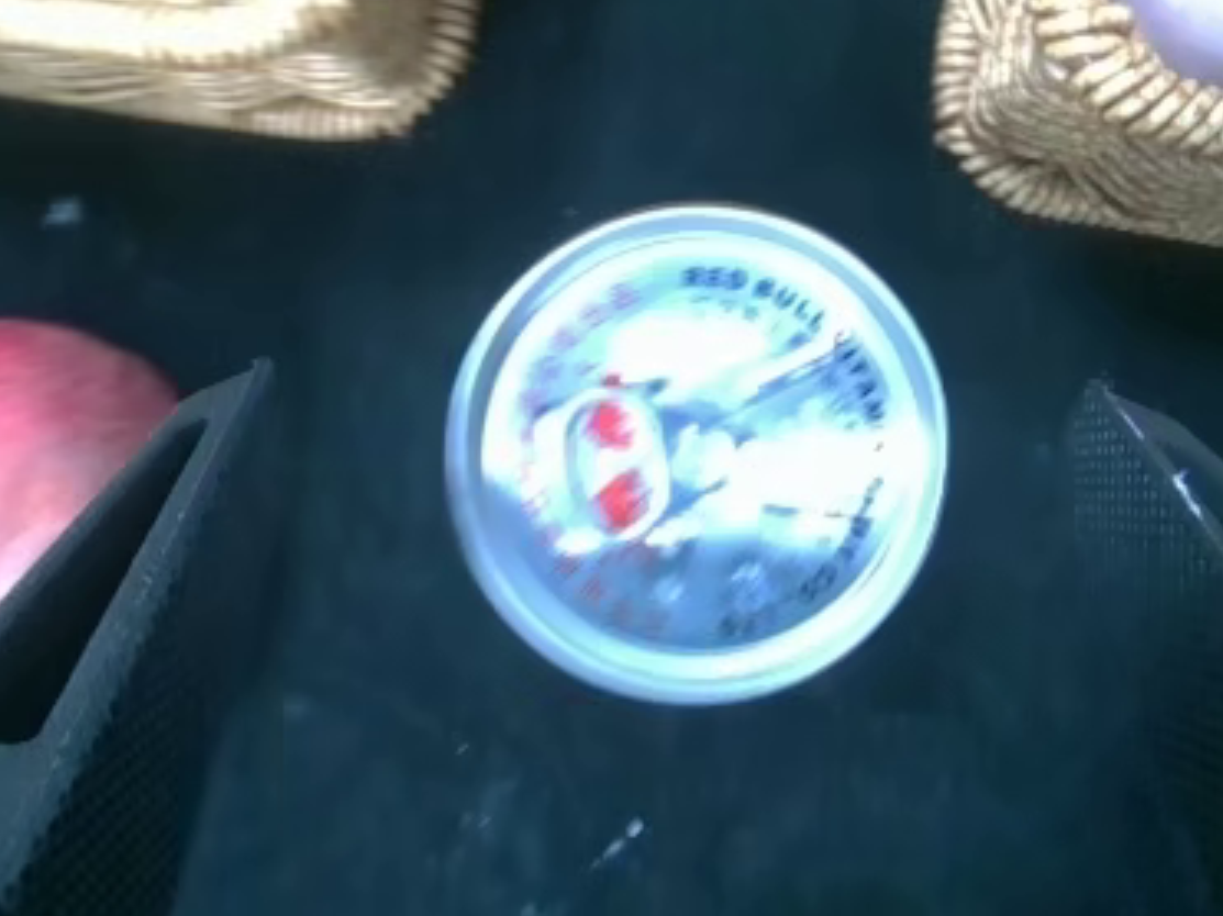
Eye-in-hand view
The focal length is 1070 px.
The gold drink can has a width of 2.4in.
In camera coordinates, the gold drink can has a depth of 5.1in.
